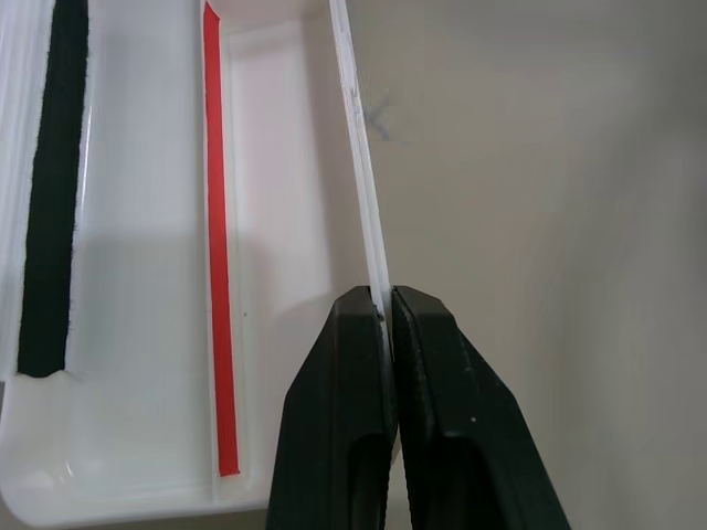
more distant of point column 409, row 296 / point column 183, row 305 ... Point column 183, row 305
point column 262, row 462 z-depth ... 4.2 inches
which nearer point column 640, row 252 vs point column 101, row 67 ... Point column 640, row 252
viewer distance to point column 260, row 261 ... 5.0 inches
sensor-to-point column 340, row 207 distance ... 5.2 inches
